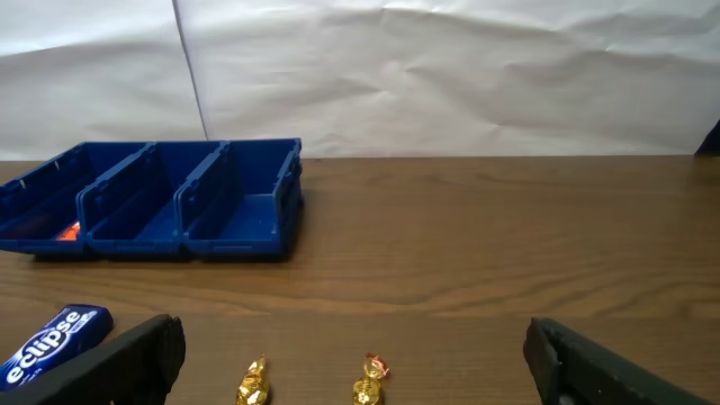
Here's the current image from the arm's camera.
How far away from the viewer does the blue pack near 51,339 sit?
a. 275 mm b. 577 mm c. 131 mm
Answer: a.
Does the gap between the lens and the surface at 259,197 exceed 1200 mm?
a. No b. Yes
Answer: a.
Estimate how far from the lens the blue tray near 242,208 is.
a. 677 mm b. 231 mm c. 473 mm d. 331 mm
Answer: c.
Estimate the camera's range to the surface at 707,277.
a. 210 mm b. 569 mm c. 127 mm d. 346 mm
Answer: d.
Tell me the distance between the blue pack near 51,339 and the blue tray near 242,208.
a. 236 mm b. 118 mm
Answer: a.
the depth at the surface at 439,339?
a. 633 mm b. 136 mm c. 63 mm d. 293 mm
Answer: d.
How far back from the lens is the surface at 145,69?
a. 544 mm b. 367 mm
Answer: a.
Which is nearer in depth, the surface at 321,192 or the surface at 638,341?
a. the surface at 638,341 b. the surface at 321,192
Answer: a.
